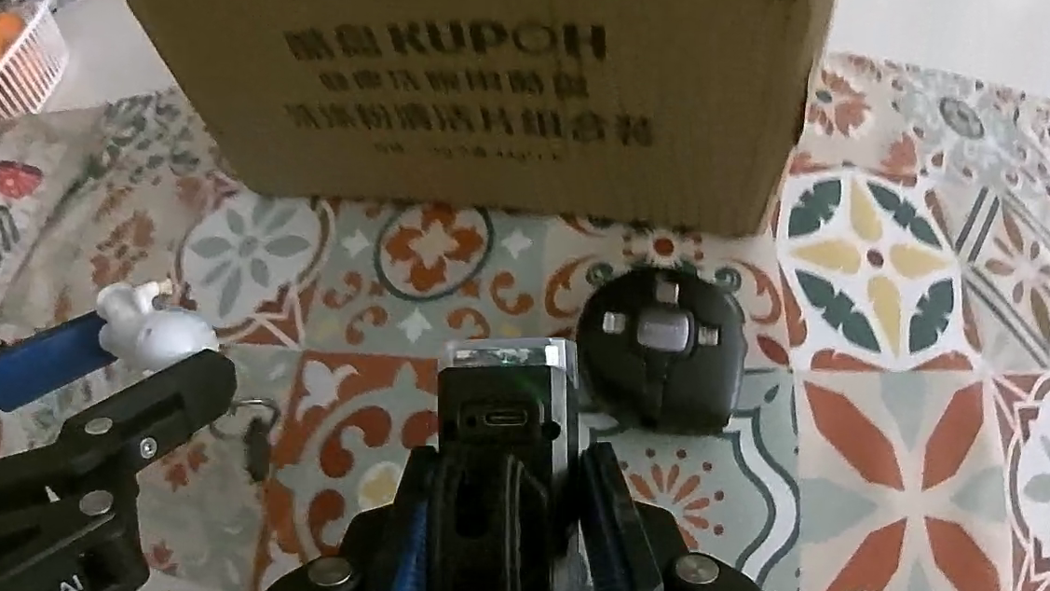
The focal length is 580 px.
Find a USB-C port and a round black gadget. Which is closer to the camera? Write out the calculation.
USB-C port: at (504, 419), depth ≈ 10.9 cm
Round black gadget: at (663, 358), depth ≈ 16.6 cm
Comparison: 10.9 < 16.6
Closer to the camera: USB-C port
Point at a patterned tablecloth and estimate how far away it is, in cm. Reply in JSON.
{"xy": [919, 269], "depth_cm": 19.4}
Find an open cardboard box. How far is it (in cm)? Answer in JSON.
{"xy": [500, 27], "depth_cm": 14.6}
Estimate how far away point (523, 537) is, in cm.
9.4
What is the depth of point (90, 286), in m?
0.255
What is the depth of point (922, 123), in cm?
23.0
